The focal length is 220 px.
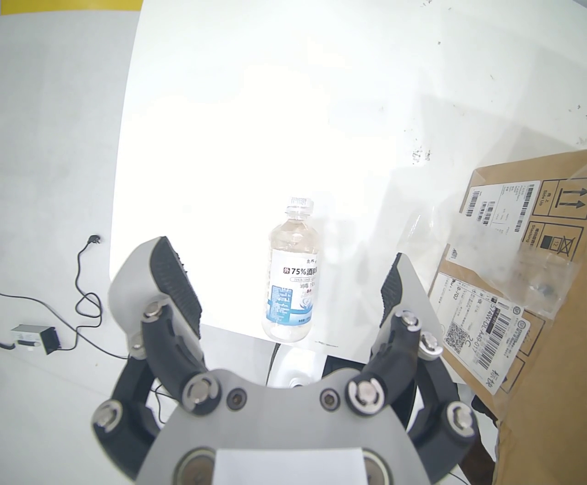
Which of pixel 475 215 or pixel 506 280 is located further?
pixel 475 215

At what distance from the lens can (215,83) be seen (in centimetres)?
28.3

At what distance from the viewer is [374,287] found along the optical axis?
1.042 ft

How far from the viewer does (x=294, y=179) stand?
0.298 metres

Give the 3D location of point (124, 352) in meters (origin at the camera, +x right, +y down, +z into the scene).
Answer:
(-0.831, 0.546, 1.085)

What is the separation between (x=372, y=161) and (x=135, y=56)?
0.363 m

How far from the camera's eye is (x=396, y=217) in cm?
29.7

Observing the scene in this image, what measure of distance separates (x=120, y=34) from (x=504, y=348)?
1.516m

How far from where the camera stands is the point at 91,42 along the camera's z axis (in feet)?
2.813

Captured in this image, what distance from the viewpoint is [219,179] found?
306 mm

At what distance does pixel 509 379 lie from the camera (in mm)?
177

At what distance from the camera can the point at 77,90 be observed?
0.893 m

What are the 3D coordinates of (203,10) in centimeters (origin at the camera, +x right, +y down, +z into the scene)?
(-11.0, -31.3, 26.8)

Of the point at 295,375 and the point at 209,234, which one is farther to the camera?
the point at 295,375

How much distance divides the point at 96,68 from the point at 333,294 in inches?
53.41

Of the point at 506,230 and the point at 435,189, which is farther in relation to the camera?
the point at 435,189

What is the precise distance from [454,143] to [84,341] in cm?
165.5

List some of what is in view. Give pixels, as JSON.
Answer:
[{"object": "cable", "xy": [88, 294]}]
